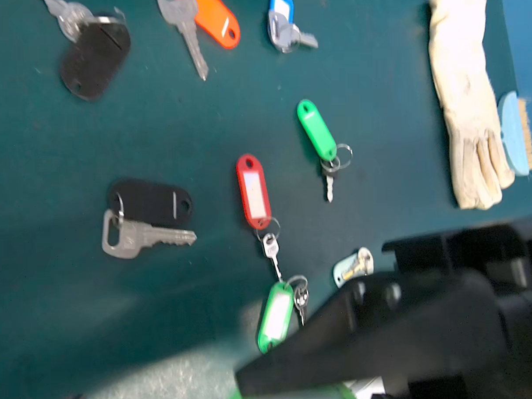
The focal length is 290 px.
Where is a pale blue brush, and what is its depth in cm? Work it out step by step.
Location: (515, 135)
Edges: (508, 92), (523, 175)
Span in pixels = √((523 - 508)² + (175 - 92)²) = 84 px
Physical span ≈ 11.8 cm
Depth = focal length × physical span / span in pixels = 290 × 11.8 / 84 = 40.7 cm
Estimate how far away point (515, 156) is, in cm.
43.7
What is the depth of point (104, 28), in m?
0.155
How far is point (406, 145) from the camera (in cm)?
29.9
